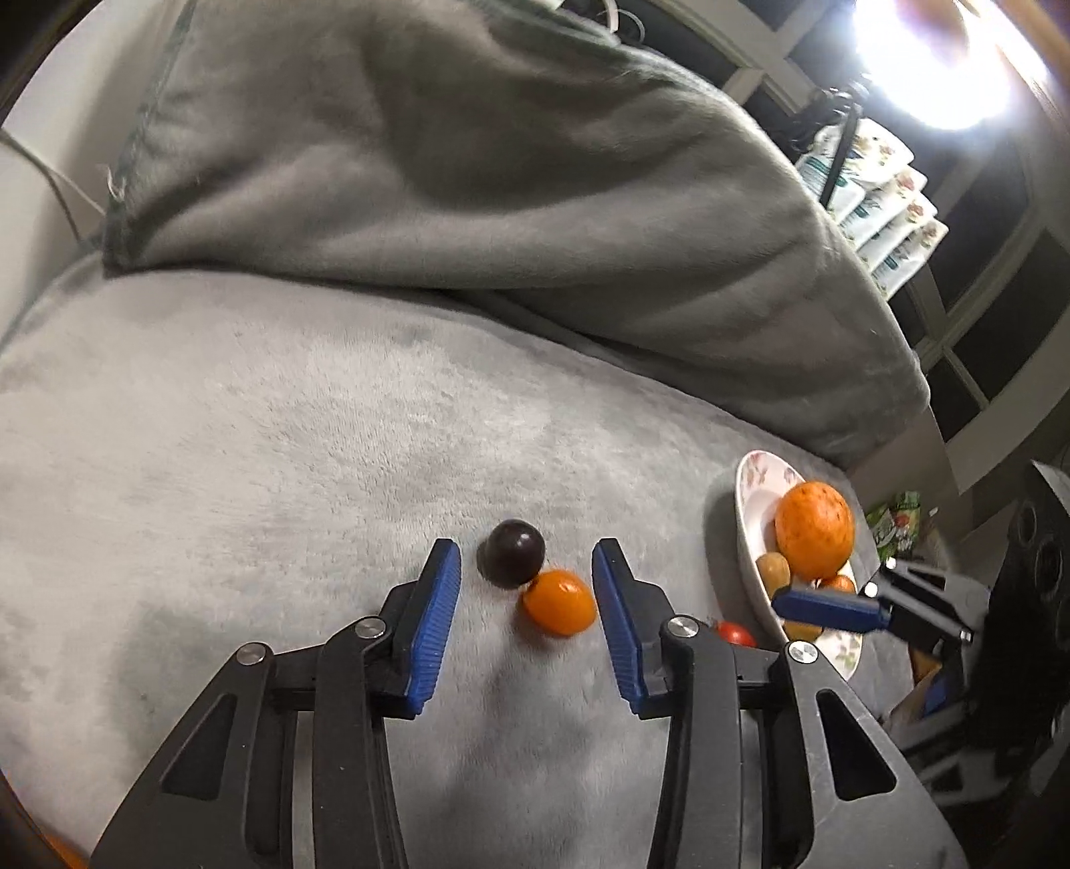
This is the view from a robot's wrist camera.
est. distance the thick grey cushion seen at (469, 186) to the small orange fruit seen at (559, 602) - 20.1 centimeters
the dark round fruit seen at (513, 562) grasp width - 2.7 centimeters
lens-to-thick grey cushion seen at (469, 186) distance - 18.4 centimeters
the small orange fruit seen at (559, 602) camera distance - 13.7 centimeters
